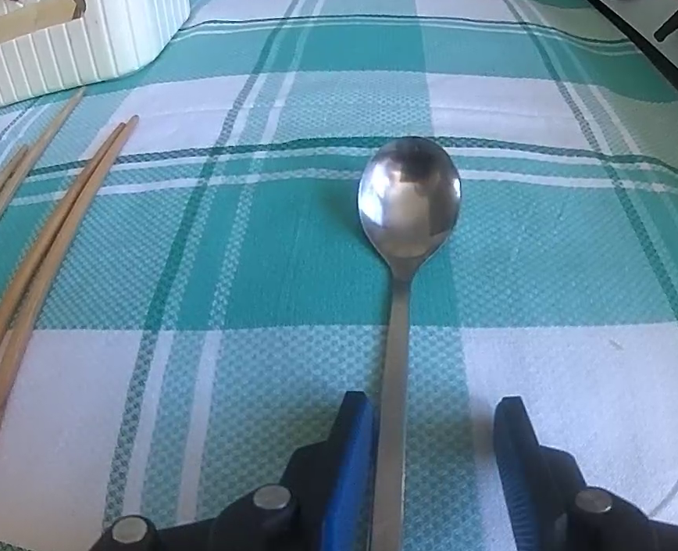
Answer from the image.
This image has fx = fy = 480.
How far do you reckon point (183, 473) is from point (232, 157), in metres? 0.136 metres or so.
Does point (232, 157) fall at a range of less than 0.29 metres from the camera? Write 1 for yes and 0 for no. 1
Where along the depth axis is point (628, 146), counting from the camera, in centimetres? Close to 20.2 centimetres.
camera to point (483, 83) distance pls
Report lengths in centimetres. The depth is 24.3 centimetres.
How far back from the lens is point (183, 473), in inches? Close to 4.6 inches.
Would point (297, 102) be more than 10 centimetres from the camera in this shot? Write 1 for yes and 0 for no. 1
